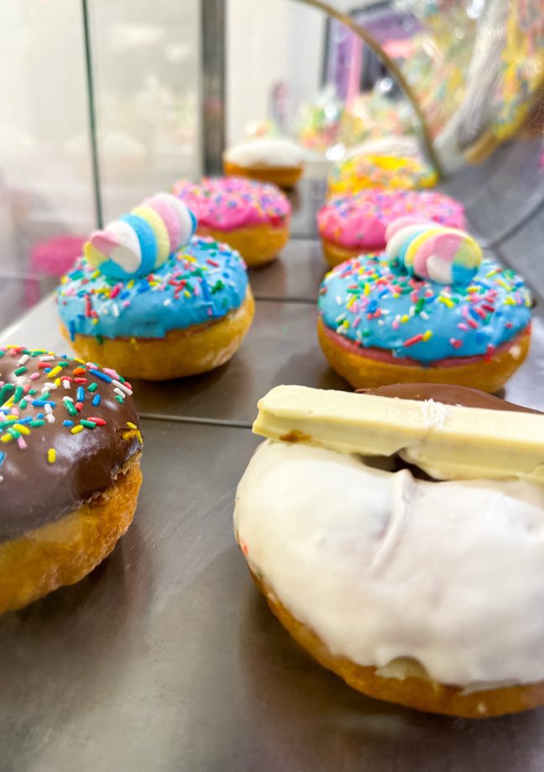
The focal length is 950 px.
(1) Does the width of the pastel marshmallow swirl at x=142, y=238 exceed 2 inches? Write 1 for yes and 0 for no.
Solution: 0
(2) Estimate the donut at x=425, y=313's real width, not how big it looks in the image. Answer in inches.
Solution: 3.6 inches
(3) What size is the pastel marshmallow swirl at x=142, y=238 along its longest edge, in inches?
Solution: 1.9 inches
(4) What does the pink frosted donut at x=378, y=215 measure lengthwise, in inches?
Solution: 3.3 inches
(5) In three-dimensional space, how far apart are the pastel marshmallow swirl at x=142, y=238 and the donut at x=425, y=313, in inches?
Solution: 5.0 inches
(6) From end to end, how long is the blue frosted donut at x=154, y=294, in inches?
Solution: 3.3 inches
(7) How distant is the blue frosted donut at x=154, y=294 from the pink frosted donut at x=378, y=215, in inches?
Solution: 6.8 inches
